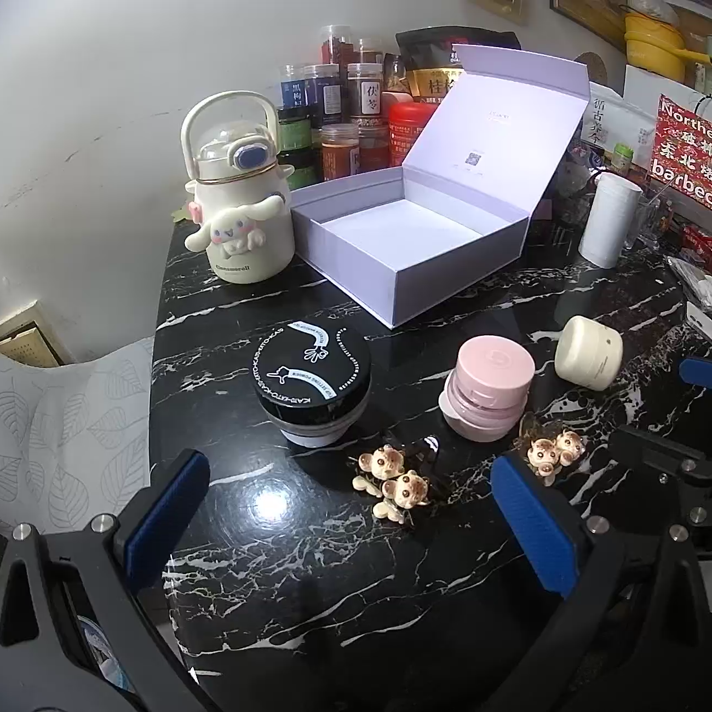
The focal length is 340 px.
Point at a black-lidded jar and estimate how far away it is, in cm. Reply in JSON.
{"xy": [311, 367], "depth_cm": 17.7}
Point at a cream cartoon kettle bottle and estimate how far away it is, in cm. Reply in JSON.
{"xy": [239, 186], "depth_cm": 26.0}
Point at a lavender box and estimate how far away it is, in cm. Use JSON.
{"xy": [406, 236], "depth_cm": 40.3}
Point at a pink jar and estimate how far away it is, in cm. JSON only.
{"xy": [482, 401], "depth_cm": 18.7}
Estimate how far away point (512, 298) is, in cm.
32.1
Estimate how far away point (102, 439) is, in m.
0.510
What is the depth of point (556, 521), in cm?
6.7
